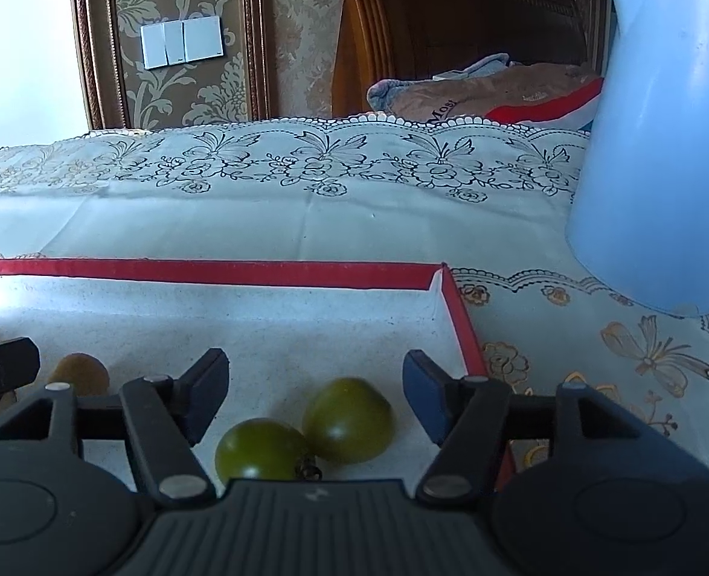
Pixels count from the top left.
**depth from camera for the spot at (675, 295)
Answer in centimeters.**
24.3

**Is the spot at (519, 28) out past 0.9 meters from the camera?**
Yes.

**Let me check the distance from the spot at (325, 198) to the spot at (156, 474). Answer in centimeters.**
31.7

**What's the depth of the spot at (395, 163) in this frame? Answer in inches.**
16.7

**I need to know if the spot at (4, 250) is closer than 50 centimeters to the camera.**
Yes.

